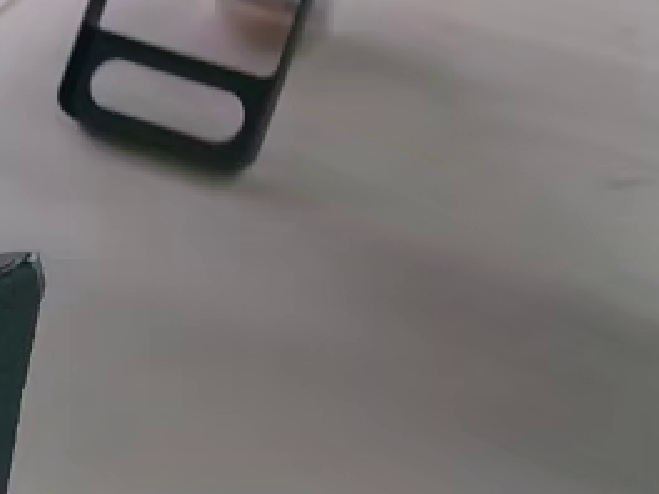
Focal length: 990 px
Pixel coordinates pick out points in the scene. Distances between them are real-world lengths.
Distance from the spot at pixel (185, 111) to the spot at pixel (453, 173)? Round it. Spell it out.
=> ten centimetres
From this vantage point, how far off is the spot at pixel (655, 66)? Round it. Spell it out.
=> forty-eight centimetres
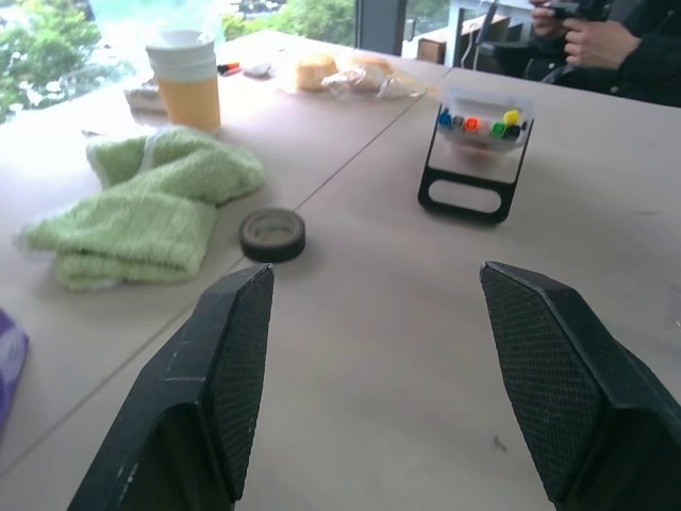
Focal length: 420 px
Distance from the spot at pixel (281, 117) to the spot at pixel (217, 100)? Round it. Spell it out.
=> nine centimetres
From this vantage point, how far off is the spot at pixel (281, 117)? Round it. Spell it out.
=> fifty-one centimetres
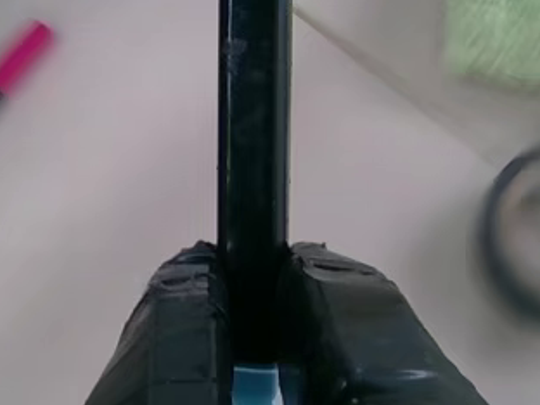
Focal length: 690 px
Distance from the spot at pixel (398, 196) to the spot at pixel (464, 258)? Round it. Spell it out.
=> three centimetres
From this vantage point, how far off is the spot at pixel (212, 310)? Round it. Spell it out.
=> eight centimetres
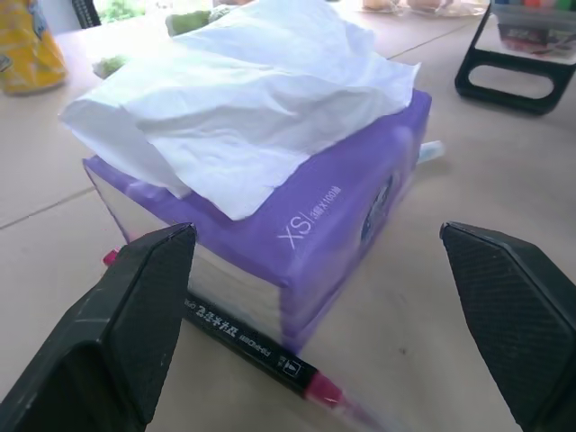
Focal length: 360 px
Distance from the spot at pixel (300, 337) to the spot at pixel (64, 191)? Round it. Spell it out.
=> sixteen centimetres
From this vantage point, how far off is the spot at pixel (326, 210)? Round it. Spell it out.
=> eleven centimetres
